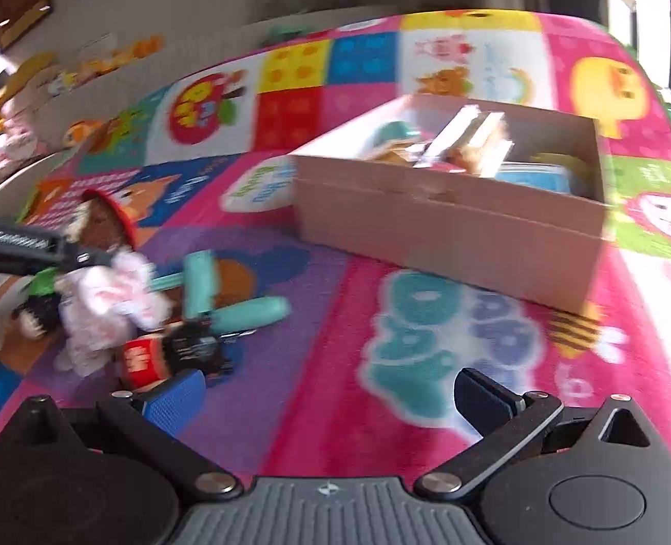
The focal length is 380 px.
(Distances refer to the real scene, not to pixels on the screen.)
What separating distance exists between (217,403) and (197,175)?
0.347m

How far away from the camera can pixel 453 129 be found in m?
0.236

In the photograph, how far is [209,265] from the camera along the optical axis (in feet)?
0.756

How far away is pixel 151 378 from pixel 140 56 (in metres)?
1.576

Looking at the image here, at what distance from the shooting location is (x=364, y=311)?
210mm

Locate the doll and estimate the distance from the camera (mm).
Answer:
(105, 221), 234 mm

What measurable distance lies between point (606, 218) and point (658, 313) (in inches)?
3.48

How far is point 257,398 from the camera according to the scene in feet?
0.560

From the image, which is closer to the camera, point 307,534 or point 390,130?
point 307,534

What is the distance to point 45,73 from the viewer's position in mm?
1315

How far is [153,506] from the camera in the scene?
0.044m

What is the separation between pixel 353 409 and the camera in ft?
0.525

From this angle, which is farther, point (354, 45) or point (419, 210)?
point (354, 45)

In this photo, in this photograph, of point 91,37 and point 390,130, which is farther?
point 91,37

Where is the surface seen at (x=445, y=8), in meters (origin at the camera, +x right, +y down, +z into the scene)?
(0.320, -0.763, 0.879)

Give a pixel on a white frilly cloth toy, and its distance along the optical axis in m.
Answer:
(108,303), 0.192 m

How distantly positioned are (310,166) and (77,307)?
167 mm

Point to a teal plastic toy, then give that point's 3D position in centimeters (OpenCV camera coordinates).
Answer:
(210, 293), at (-7.3, 1.2, 21.7)

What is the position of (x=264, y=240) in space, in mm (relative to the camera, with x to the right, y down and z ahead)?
(-54, -24, 285)

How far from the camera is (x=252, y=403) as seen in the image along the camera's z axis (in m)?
0.169

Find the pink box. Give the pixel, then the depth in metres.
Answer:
[452, 226], 0.199 metres
